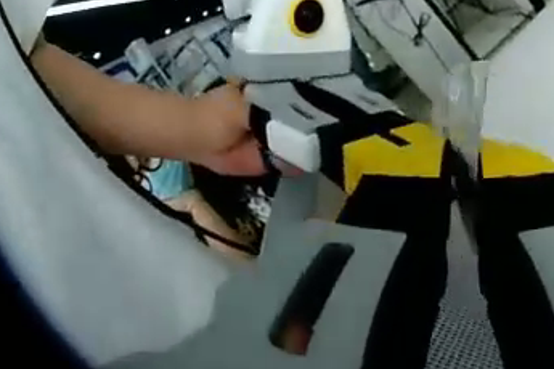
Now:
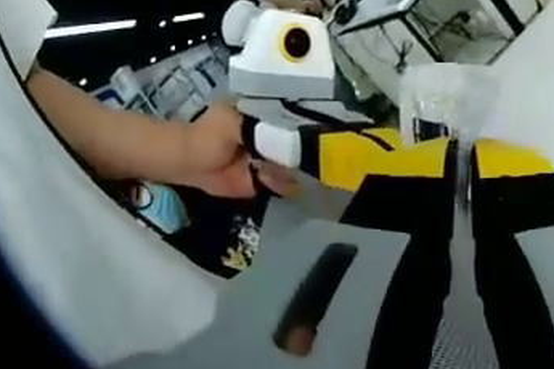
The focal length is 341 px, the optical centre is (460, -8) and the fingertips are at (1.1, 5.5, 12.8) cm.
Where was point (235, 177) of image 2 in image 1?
[243, 158]
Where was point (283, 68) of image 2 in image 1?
[292, 45]
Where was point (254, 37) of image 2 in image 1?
[260, 13]
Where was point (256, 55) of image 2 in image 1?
[261, 34]
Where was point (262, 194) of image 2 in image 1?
[273, 173]
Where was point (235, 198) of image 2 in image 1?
[244, 175]
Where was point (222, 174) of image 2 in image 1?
[229, 155]
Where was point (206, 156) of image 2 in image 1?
[212, 137]
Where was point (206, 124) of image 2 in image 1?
[212, 106]
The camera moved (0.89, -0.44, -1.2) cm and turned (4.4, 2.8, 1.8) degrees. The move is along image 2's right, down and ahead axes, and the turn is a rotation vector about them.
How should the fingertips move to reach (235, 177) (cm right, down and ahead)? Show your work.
Match in image 1: (243, 158)
Lens distortion: too large to triangulate
Depth ≈ 19.9 cm
Right of the camera ≈ -18.2 cm
Down from the camera ≈ 14.9 cm
Offset = (right, down, depth) − fingertips = (-18.2, 14.9, 19.9) − (1.1, 5.5, 12.8) = (-19.3, 9.4, 7.1) cm
Would closing now pinch that exact spot? no
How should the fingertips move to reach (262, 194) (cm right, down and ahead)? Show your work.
Match in image 1: (273, 173)
Lens distortion: too large to triangulate
Depth ≈ 20.5 cm
Right of the camera ≈ -16.1 cm
Down from the camera ≈ 16.4 cm
Offset = (right, down, depth) − fingertips = (-16.1, 16.4, 20.5) − (1.1, 5.5, 12.8) = (-17.2, 10.9, 7.7) cm
Would closing now pinch that exact spot? no
